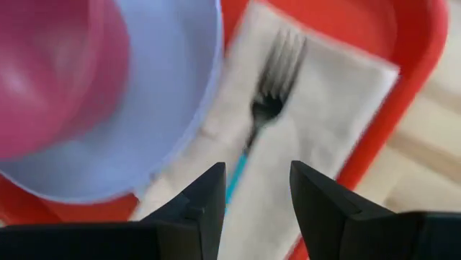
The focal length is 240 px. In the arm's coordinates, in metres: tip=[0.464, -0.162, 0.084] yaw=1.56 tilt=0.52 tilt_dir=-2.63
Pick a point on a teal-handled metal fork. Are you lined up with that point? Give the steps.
Teal-handled metal fork: pixel (266, 115)
Spot straight below the gripper: (273, 163)
Gap right in the picture ≈ -0.005 m
Gap up in the picture ≈ 0.038 m
Picture right, in the arm's axes = (cos(yaw), sin(yaw)) = (cos(1.56), sin(1.56)) = (0.011, 1.000)
Picture up, in the arm's axes = (-sin(yaw), cos(yaw)) = (-1.000, 0.011)
Move = gap right · picture right + gap up · picture up = -0.005 · (0.011, 1.000) + 0.038 · (-1.000, 0.011) = (-0.038, -0.005) m
New position = tip + move = (0.464, -0.162) + (-0.038, -0.005) = (0.426, -0.167) m
Distance to move = √((-0.038)² + (-0.005)²) = 0.038 m
Lined up (within 0.02 m)? 0.038 ≥ 0.02, so no
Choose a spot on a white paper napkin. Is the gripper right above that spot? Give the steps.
White paper napkin: pixel (325, 123)
Spot straight below the gripper: (273, 163)
Gap right in the picture ≈ 0.038 m
Gap up in the picture ≈ 0.029 m
Picture right, in the arm's axes = (cos(yaw), sin(yaw)) = (cos(1.56), sin(1.56)) = (0.011, 1.000)
Picture up, in the arm's axes = (-sin(yaw), cos(yaw)) = (-1.000, 0.011)
Move = gap right · picture right + gap up · picture up = 0.038 · (0.011, 1.000) + 0.029 · (-1.000, 0.011) = (-0.029, 0.038) m
New position = tip + move = (0.464, -0.162) + (-0.029, 0.038) = (0.435, -0.124) m
Distance to move = √((-0.029)² + 0.038²) = 0.048 m
Lined up (within 0.02 m)? 0.048 ≥ 0.02, so no
